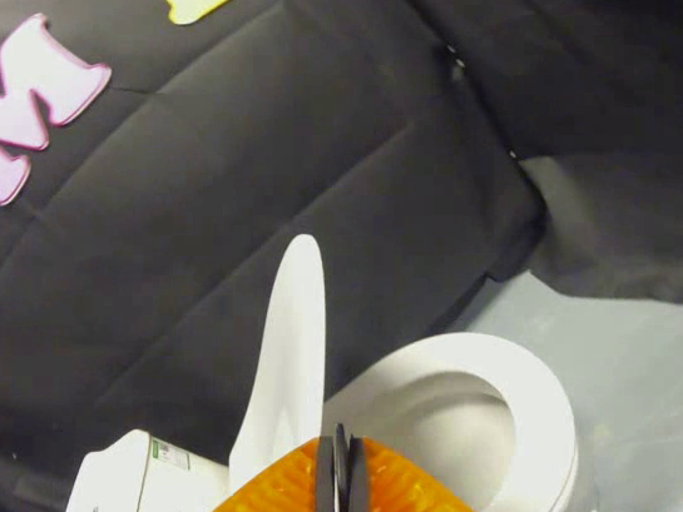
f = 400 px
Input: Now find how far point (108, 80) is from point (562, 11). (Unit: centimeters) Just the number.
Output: 82.5
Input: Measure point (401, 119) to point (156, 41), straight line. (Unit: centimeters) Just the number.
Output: 53.7
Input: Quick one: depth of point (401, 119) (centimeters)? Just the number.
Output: 80.2
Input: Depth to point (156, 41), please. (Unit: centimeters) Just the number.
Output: 60.2
